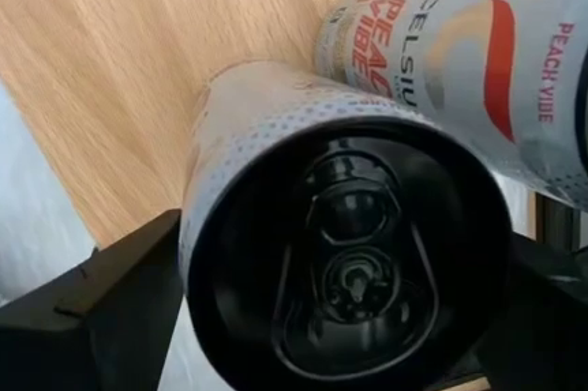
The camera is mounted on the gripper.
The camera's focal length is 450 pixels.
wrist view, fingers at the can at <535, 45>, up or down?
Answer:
up
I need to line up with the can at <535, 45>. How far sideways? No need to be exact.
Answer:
4 cm right
